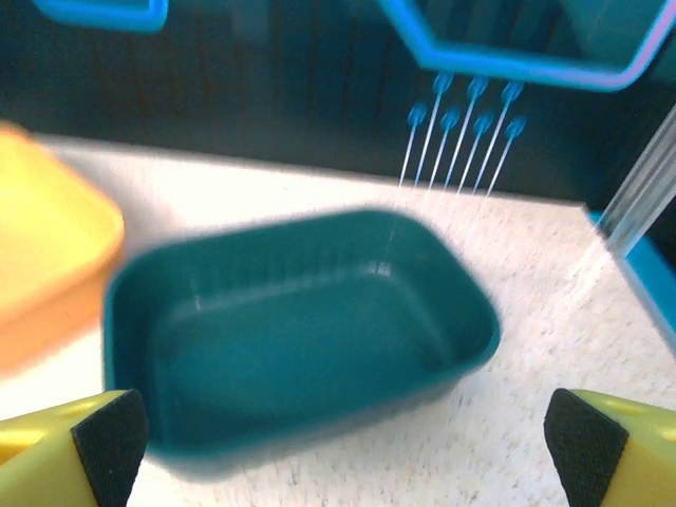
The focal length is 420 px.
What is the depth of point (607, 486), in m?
0.073
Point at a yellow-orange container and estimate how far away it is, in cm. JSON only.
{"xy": [61, 229], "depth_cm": 38.3}
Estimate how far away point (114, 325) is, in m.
0.248
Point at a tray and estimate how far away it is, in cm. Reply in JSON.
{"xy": [255, 337], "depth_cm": 32.1}
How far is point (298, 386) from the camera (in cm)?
29.6
